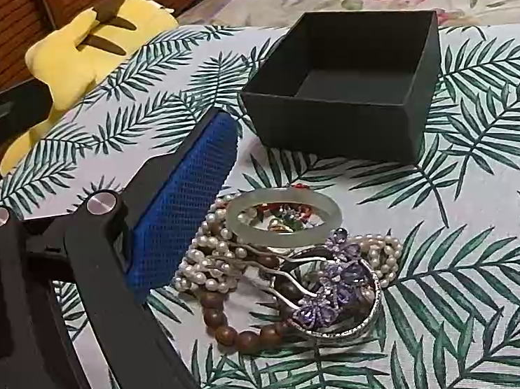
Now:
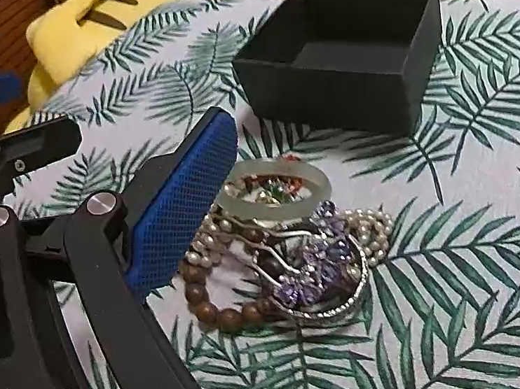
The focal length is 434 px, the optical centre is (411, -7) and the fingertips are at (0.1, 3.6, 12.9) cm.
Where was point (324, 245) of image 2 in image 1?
[338, 269]
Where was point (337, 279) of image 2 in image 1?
[352, 301]
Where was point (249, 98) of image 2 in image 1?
[256, 129]
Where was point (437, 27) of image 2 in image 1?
[437, 57]
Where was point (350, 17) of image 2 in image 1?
[351, 47]
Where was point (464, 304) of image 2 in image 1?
[472, 320]
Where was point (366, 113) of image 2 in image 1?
[370, 142]
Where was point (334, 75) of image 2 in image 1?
[338, 106]
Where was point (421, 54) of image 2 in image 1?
[423, 85]
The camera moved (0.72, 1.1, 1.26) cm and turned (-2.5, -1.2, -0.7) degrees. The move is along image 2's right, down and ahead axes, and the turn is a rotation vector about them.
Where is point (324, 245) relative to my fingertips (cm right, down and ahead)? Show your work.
Match in image 1: (338, 269)
Lens distortion: too large to triangulate
Depth by eye ~ 18.7 cm
Right of the camera ~ -4.3 cm
Down from the camera ~ 12.6 cm
From the fingertips = (right, down, depth) - fingertips = (-4.3, 12.6, 18.7) - (0.1, 3.6, 12.9) = (-4.4, 9.0, 5.8) cm
Between the fingers? no
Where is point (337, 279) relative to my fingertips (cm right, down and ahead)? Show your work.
Match in image 1: (352, 301)
Lens distortion: significant, but it mostly cancels in the depth
With the camera's turn undone = (352, 301) rotated by (2.5, 1.2, 0.7) degrees = (359, 272)
Disparity in x = 359 - 337 = 22 px
Pixels from centre = 359 - 411 = -52 px
Depth = (focal length * move right - pixels from centre * move ahead) / disparity = (434 * 0.72 - (-52) * 1.26) / 22 = (312.48 - (-65.52)) / 22 = 378 / 22 = 17.2 cm
Right of the camera ~ -3.5 cm
Down from the camera ~ 13.7 cm
From the fingertips = (right, down, depth) - fingertips = (-3.5, 13.7, 17.2) - (0.1, 3.6, 12.9) = (-3.6, 10.1, 4.3) cm
Between the fingers? no
